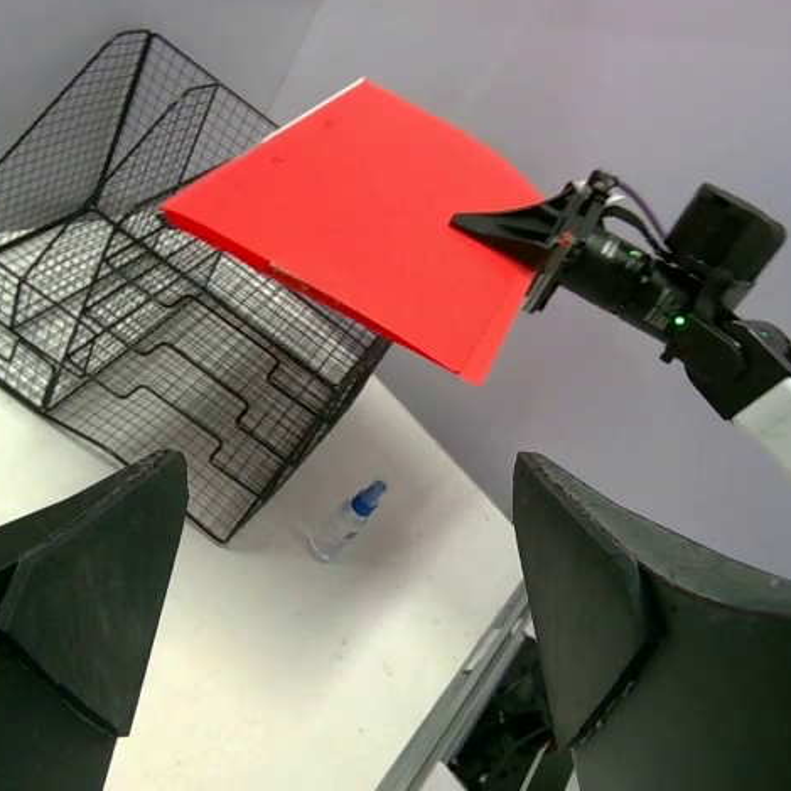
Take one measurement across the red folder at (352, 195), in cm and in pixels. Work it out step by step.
True span ≈ 24.2 cm
Opposite edges: (256, 145), (526, 287)
Span in the image = √((526 − 256)² + (287 − 145)²) = 305 px
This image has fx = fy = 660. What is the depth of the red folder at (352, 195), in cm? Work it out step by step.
Depth = focal length × true span ÷ span in the image = 660 × 24.2 ÷ 305 = 52.4 cm
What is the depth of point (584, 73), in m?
0.724
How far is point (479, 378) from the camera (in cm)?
44.0
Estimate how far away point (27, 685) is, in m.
0.083
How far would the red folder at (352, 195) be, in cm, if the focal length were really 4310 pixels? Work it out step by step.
Depth = focal length × true span ÷ span in the image = 4310 × 24.2 ÷ 305 = 342.0 cm
